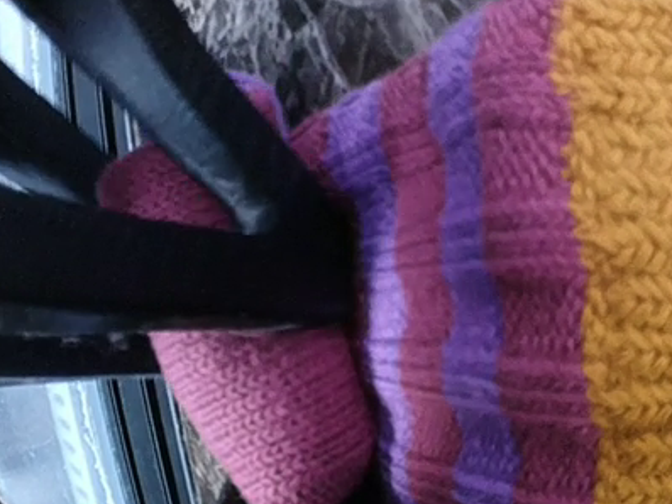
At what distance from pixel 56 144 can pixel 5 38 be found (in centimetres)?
18.3

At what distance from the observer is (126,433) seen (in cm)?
17.7

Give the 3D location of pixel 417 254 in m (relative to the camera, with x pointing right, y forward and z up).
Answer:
(0.009, 0.063, 0.000)

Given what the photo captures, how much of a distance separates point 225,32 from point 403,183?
0.058 metres

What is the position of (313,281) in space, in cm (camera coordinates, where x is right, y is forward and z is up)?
(-0.3, 7.0, -0.4)

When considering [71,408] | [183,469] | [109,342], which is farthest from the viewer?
[71,408]

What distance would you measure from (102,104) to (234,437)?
0.122 m

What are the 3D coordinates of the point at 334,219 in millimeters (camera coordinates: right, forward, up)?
(0, 75, 4)

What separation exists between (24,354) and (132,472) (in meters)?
0.127

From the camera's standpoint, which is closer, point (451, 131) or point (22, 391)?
point (451, 131)

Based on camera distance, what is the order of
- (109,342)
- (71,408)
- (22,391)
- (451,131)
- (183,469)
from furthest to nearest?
1. (22,391)
2. (71,408)
3. (183,469)
4. (109,342)
5. (451,131)

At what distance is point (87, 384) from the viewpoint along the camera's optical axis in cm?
18.7

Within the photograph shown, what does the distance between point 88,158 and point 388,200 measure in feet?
0.173

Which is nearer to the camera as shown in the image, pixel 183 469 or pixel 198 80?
pixel 198 80

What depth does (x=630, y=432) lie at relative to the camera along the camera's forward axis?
44 mm

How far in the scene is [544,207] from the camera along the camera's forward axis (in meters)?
0.047

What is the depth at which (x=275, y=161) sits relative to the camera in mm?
68

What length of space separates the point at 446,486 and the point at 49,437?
0.246 m

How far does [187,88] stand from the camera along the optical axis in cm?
6.0

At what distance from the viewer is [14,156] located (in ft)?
0.269

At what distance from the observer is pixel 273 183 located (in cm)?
6.8

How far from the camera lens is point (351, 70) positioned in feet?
0.271
